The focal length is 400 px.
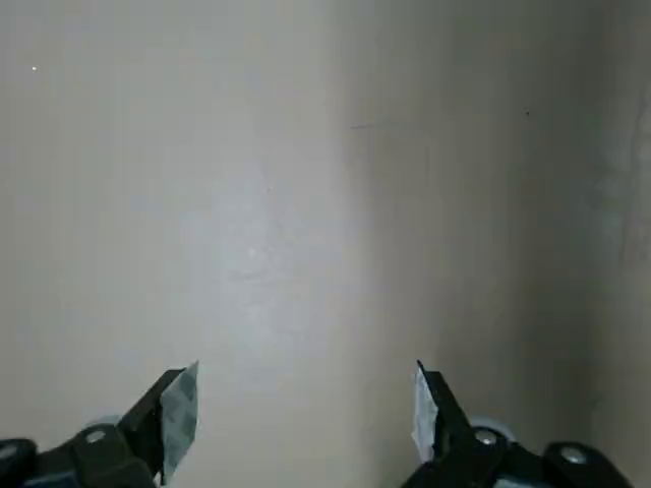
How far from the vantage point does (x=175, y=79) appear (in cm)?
43.6

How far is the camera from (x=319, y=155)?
0.453 meters

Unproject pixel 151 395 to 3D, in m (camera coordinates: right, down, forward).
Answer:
(-0.054, 0.045, 0.119)

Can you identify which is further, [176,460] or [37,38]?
[37,38]

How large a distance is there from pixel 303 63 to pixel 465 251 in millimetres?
286

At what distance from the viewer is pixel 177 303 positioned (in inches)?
19.80

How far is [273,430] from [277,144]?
1.263 feet

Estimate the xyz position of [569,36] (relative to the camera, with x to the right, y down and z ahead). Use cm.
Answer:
(25.7, -22.7, 41.5)

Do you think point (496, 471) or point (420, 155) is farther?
point (420, 155)

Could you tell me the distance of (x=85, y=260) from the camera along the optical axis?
49.1 centimetres

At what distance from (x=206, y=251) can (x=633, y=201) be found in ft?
1.667

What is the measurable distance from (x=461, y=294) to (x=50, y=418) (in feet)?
1.926

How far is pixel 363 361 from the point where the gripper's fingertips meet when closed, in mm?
378

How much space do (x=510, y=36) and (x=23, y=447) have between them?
0.502 metres

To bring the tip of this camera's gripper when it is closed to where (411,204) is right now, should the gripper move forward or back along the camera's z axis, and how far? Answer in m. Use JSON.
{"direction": "forward", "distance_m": 0.308}

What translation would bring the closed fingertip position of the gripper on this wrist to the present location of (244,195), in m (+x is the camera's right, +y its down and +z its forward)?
(-0.089, -0.114, 0.311)

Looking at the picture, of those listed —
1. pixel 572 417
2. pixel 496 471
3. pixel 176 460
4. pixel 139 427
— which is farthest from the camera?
pixel 572 417

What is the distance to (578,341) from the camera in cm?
50.2

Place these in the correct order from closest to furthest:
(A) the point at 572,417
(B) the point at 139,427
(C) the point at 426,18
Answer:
(B) the point at 139,427
(C) the point at 426,18
(A) the point at 572,417

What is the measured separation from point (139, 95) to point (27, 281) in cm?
28.1

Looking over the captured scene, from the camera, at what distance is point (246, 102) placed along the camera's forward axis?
440 millimetres

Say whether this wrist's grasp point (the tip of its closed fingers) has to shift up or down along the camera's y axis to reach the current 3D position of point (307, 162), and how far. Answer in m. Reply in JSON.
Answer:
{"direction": "up", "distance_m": 0.151}

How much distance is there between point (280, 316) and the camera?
0.504 m

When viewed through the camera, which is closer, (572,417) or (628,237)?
(628,237)

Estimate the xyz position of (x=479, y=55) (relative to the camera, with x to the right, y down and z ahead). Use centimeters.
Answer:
(16.4, -21.0, 42.3)

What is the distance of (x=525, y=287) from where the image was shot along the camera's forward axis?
1.595ft

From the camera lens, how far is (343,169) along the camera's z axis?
1.497ft
